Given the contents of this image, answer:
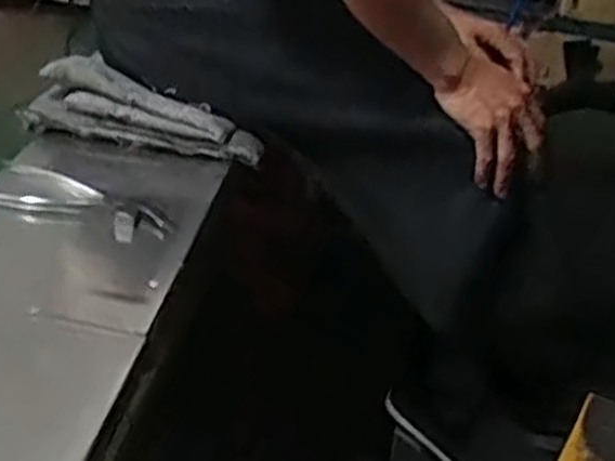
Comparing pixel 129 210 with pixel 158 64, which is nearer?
pixel 129 210

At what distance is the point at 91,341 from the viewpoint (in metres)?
0.709

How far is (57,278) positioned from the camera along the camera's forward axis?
2.563 feet

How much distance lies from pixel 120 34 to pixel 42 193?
24.6cm

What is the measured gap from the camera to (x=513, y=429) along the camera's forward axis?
126.0cm

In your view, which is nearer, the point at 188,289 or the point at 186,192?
the point at 186,192

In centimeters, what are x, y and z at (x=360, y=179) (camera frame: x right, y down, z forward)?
(6.6, -6.4, 108.3)

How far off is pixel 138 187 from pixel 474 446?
0.606 m

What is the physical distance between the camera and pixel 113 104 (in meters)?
0.964

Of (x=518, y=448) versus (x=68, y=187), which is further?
(x=518, y=448)

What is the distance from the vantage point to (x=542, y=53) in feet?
5.461

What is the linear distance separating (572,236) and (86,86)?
0.652 metres

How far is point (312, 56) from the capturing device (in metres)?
0.932

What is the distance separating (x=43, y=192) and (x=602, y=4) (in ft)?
3.621

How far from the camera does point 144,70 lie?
40.36 inches

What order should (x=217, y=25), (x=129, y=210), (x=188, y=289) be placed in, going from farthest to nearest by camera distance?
(x=188, y=289), (x=217, y=25), (x=129, y=210)

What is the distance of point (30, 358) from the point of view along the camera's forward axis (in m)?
0.702

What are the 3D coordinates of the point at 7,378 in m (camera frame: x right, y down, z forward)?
(-0.236, 0.116, 0.691)

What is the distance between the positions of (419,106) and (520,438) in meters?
0.570

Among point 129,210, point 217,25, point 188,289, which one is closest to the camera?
point 129,210

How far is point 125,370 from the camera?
0.692 metres

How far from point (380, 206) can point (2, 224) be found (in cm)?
48.0

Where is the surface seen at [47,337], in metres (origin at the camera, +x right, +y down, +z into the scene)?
(-0.210, 0.086, 0.710)
